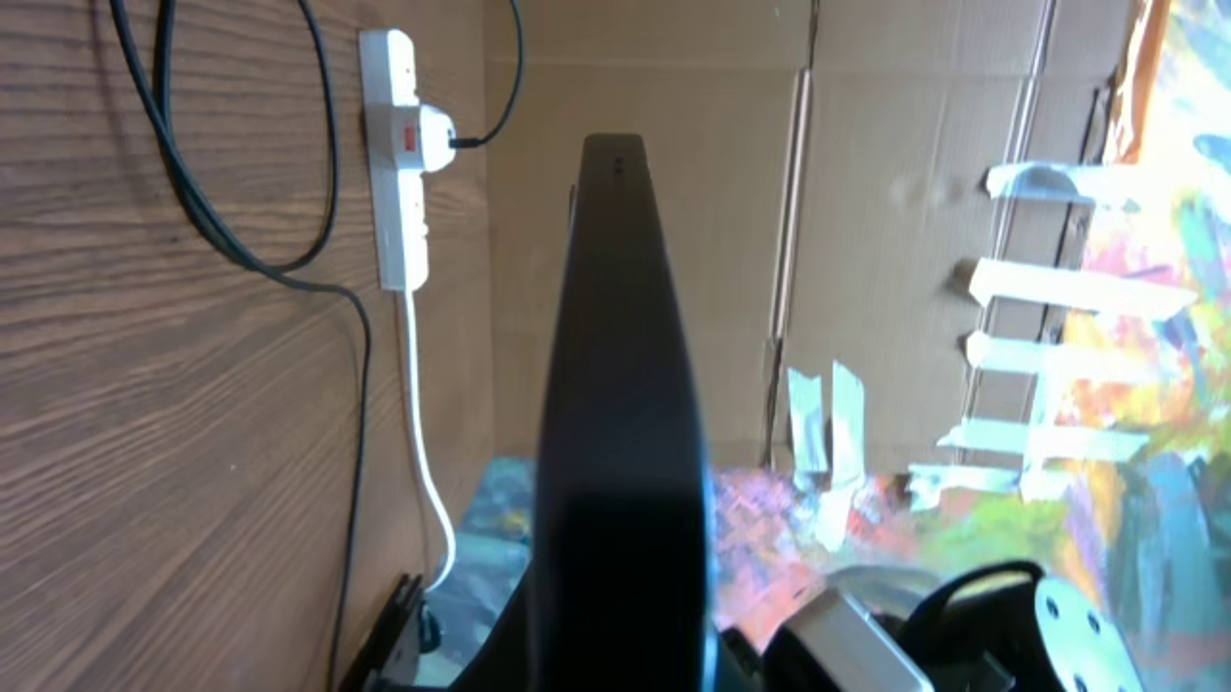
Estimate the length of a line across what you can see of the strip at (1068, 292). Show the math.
True size ≈ 31.3 cm
Endpoints: (972, 280), (1182, 308)
Size in pixels = √((1182 − 972)² + (308 − 280)²) = 212 px
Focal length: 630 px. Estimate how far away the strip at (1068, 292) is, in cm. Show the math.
Depth = focal length × true size ÷ size in pixels = 630 × 31.3 ÷ 212 = 93.0 cm
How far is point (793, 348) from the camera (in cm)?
95.7
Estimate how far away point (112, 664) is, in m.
0.26
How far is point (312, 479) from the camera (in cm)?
42.8
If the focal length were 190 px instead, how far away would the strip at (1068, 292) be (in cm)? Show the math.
Depth = focal length × true size ÷ size in pixels = 190 × 31.3 ÷ 212 = 28.1 cm
